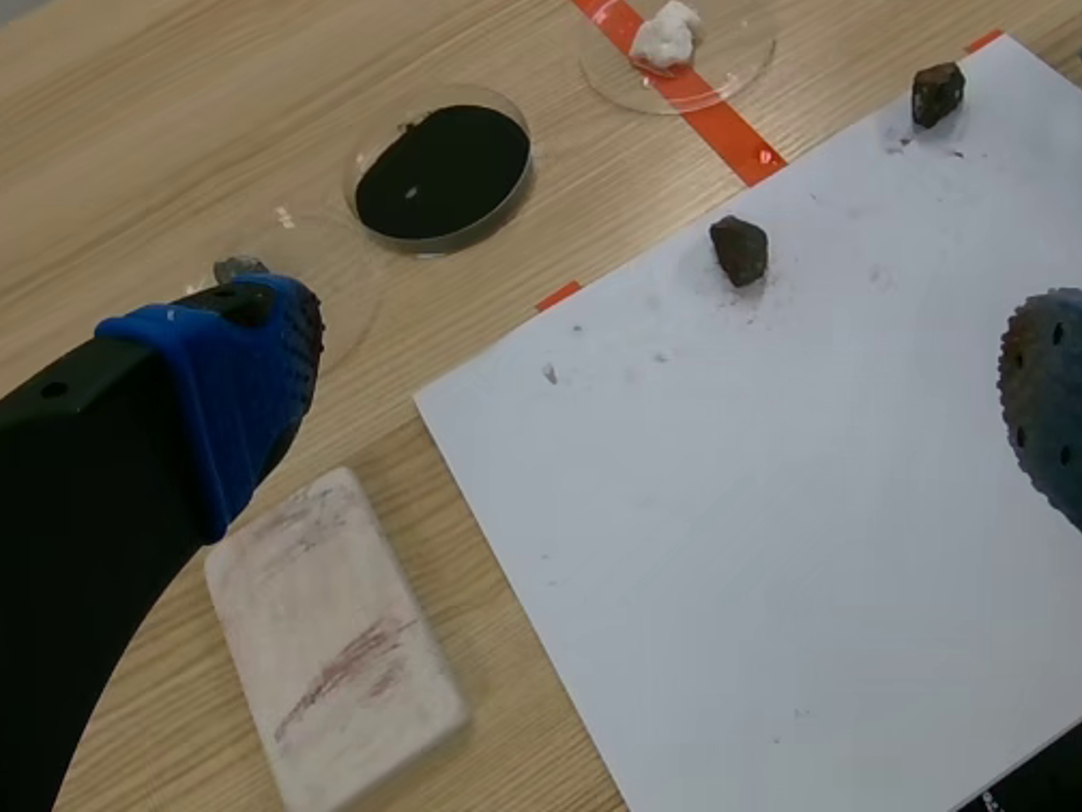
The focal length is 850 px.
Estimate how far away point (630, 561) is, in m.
0.29
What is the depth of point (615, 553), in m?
0.29
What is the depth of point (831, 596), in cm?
27.0
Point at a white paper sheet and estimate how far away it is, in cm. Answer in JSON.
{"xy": [838, 493], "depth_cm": 28.5}
